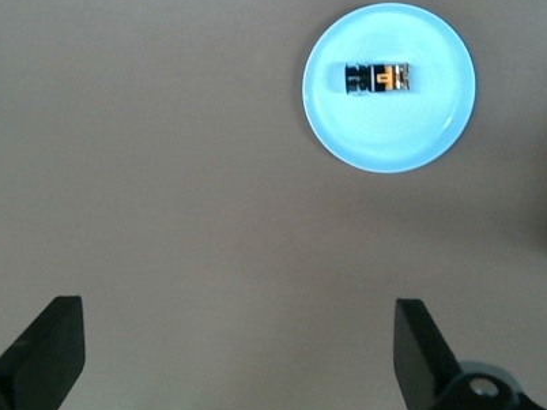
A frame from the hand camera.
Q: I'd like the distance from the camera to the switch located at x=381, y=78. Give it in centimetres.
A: around 55.7 cm
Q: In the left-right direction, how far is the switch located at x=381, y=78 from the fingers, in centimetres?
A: right 12.5 cm
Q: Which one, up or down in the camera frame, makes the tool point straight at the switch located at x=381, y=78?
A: up
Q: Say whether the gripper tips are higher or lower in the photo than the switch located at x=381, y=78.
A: lower
